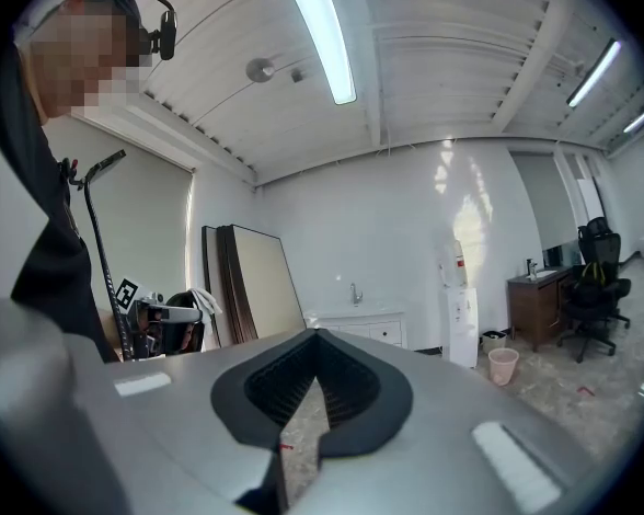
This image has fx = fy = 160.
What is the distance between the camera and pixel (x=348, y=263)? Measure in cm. Approximately 210.2 cm
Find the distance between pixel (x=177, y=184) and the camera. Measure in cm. Approximately 144.5 cm
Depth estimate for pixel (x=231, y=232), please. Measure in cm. Approximately 156.4 cm
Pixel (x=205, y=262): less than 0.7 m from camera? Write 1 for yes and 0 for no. 0
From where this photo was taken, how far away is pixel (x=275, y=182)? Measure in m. Approximately 2.543 m
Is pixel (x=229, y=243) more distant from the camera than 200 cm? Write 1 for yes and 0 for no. 0
